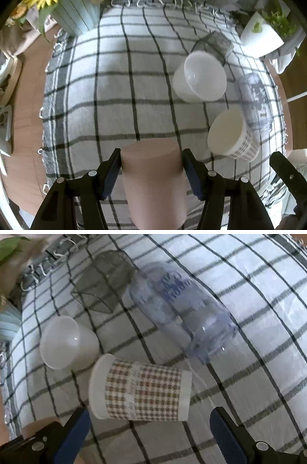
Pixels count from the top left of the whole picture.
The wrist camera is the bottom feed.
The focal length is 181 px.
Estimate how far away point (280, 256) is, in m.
0.197
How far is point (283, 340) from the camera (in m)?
0.173
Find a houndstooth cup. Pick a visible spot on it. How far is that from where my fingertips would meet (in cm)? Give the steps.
Where the fingertips would meet: pixel (151, 410), depth ≈ 12.9 cm
Houndstooth cup: pixel (144, 394), depth ≈ 15.4 cm
Forward = object depth - fingertip depth = 15.4 - 12.9 = 2.5 cm
Right of the fingertips ≈ -0.6 cm
Down from the fingertips ≈ -0.7 cm
Total distance = √(forward² + right² + down²) = √(2.5² + (-0.6)² + (-0.7)²) = 2.7 cm
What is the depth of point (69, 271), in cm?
34.8
